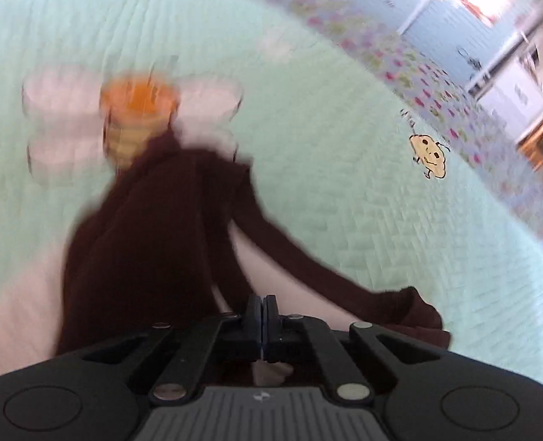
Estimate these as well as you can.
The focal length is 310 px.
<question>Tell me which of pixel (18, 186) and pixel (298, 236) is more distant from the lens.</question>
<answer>pixel (298, 236)</answer>
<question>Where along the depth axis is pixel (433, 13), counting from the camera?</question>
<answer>136.1 cm</answer>
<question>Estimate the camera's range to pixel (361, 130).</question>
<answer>35.5 cm</answer>
